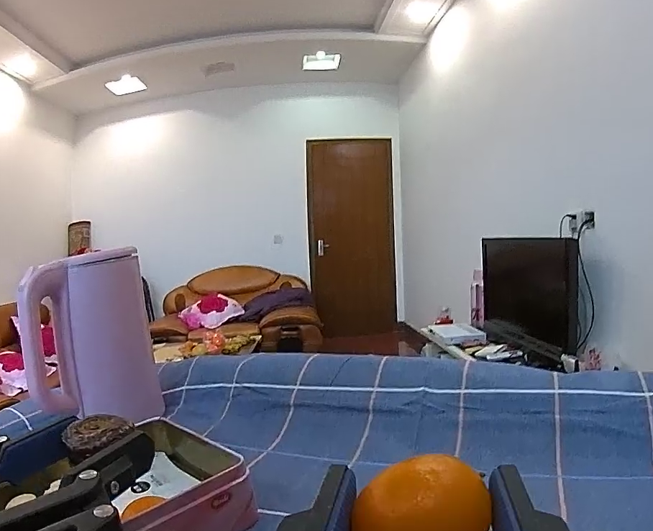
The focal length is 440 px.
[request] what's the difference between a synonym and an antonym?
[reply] A synonym means nearly the same as another word, while an antonym means the opposite.
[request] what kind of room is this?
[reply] a living room
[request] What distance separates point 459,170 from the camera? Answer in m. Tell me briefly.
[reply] The camera is 2.91 metres from point 459,170.
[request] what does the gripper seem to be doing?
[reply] grasping an orange fruit
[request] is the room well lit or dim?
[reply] It's well lit, with several ceiling lights on.
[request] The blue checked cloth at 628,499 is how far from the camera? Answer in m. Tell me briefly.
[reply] About 0.23 metres.
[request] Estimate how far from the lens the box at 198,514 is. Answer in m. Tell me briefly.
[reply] Maybe 0.24 metres.
